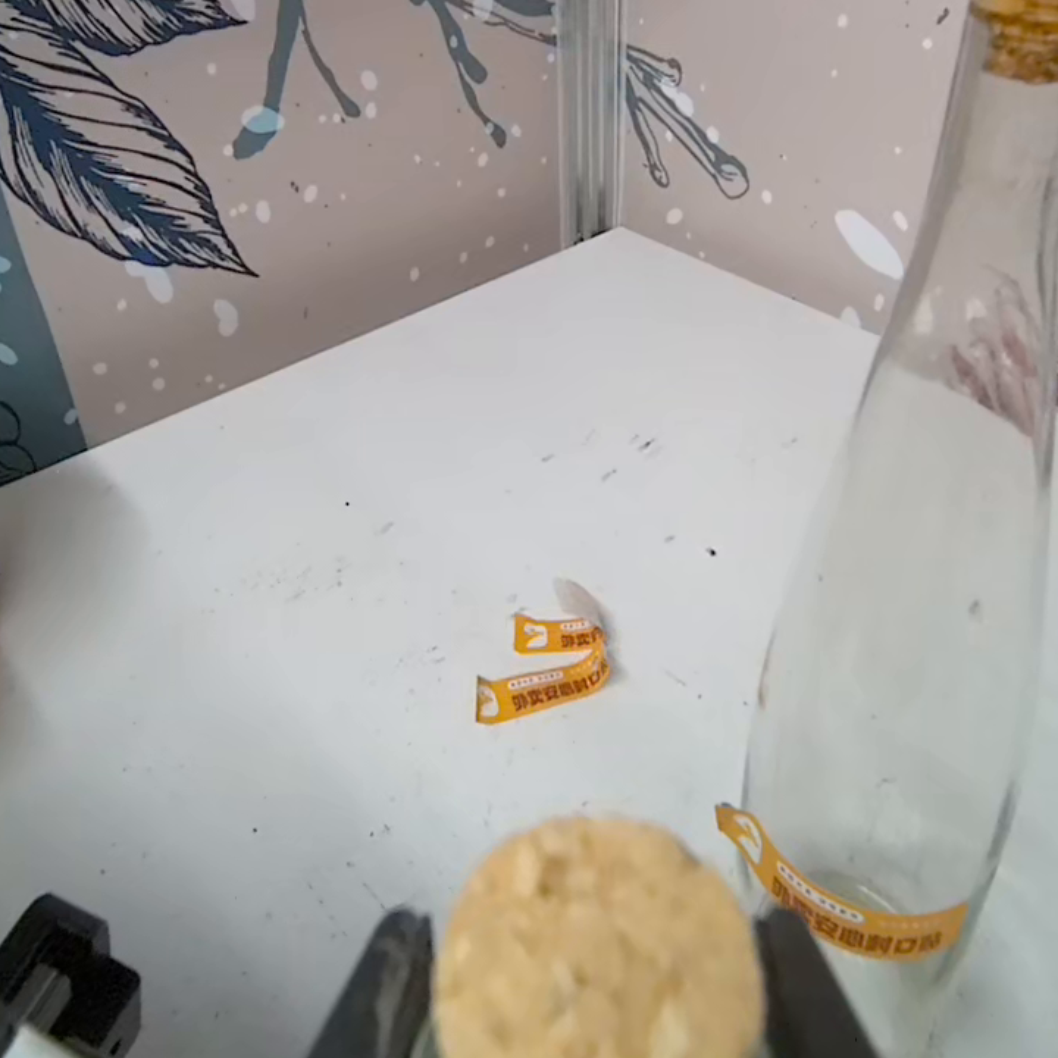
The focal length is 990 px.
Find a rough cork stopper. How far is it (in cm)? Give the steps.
Location: (592, 977)
Opposite edges: (437, 1041), (758, 1041)
Apparent span = 758 − 437 = 321 px
Physical span ≈ 2.1 cm
Depth = focal length × physical span ÷ apparent span = 990 × 2.1 ÷ 321 = 6.5 cm
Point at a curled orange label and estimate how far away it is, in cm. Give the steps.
Location: (515, 695)
Opposite edges: (476, 705), (608, 664)
Apparent span = √((608 − 476)² + (705 − 664)²) = 138 px
Physical span ≈ 6.2 cm
Depth = focal length × physical span ÷ apparent span = 990 × 6.2 ÷ 138 = 44.5 cm
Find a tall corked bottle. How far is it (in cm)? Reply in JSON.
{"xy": [897, 695], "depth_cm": 24.0}
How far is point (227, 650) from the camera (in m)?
0.47
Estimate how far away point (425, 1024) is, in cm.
8.1
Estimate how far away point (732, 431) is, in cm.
62.1
